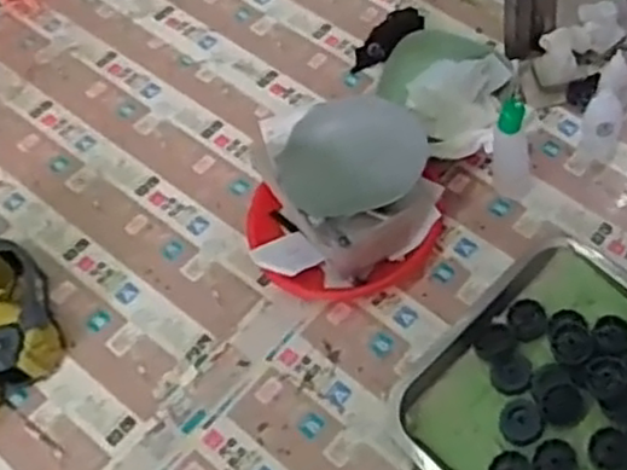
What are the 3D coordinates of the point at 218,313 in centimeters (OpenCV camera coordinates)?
(-8.9, 7.7, 87.9)

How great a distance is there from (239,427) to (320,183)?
0.806ft

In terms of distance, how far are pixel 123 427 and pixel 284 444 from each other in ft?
0.516

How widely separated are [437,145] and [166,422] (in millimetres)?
388

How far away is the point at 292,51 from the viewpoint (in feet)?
3.465

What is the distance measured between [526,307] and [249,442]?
0.288 m

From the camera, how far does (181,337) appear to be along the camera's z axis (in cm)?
87.5

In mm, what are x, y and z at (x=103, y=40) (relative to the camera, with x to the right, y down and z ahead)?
(-265, -259, 1130)

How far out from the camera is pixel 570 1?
103.2 cm

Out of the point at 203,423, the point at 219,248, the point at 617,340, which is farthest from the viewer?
the point at 219,248

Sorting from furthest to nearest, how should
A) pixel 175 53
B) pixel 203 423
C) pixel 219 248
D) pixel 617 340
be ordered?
pixel 175 53, pixel 219 248, pixel 203 423, pixel 617 340

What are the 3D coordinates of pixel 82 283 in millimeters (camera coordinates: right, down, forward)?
(-231, 46, 939)

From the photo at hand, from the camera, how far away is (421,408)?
77.1cm

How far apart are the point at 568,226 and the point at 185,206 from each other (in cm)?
42.8

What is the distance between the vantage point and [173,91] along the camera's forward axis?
1059mm

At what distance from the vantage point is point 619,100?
0.843 metres

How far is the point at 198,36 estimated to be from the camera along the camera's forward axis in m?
1.098

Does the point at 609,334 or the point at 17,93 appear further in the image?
the point at 17,93

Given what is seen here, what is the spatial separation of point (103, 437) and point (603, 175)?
0.570 metres

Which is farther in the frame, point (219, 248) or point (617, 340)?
point (219, 248)

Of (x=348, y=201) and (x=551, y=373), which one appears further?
(x=348, y=201)

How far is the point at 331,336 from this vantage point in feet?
2.723

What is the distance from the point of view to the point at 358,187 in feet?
2.714
